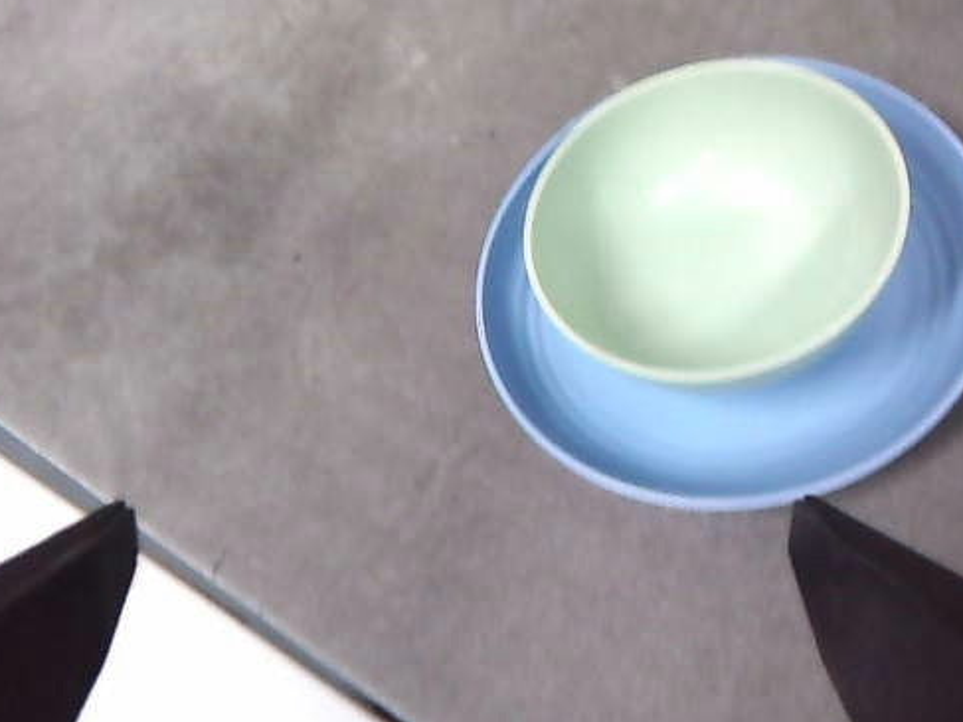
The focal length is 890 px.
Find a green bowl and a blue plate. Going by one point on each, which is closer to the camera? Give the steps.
Green bowl: at (716, 216), depth ~ 39.3 cm
Blue plate: at (774, 440), depth ~ 33.6 cm
Comparison: 33.6 < 39.3
Closer: blue plate
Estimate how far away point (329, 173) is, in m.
0.50
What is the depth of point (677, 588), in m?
0.33
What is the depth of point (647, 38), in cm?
45.7
